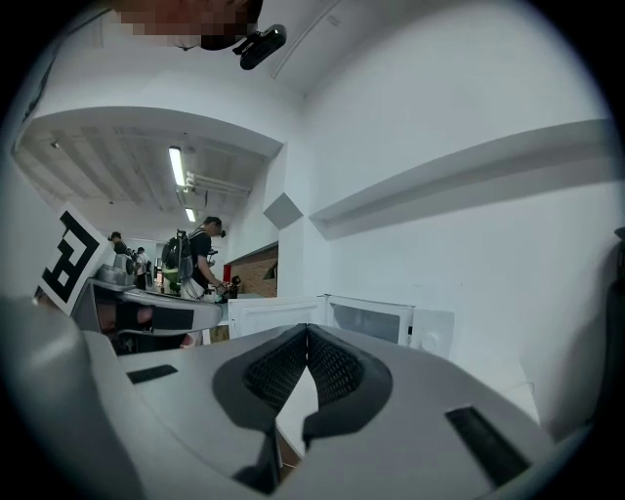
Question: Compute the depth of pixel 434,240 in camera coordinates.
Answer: 20.1 inches

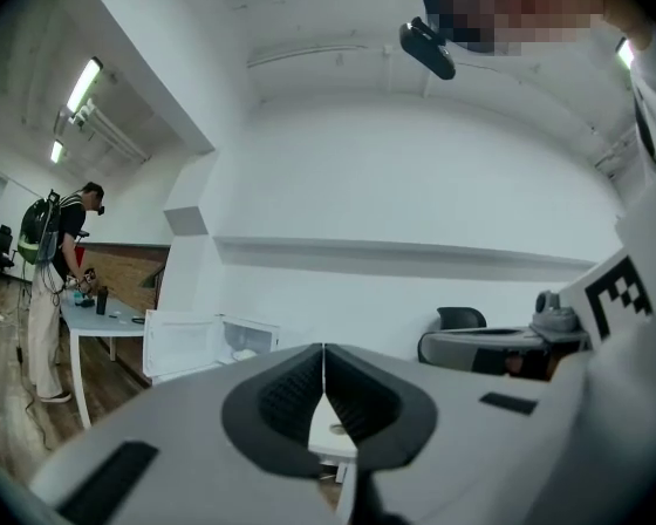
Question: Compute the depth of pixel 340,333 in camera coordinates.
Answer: 38.1 inches

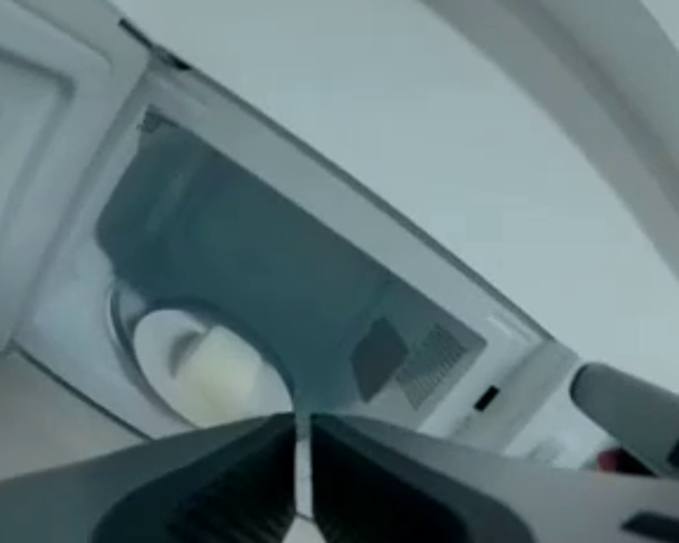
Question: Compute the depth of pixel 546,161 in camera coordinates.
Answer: 20.7 inches

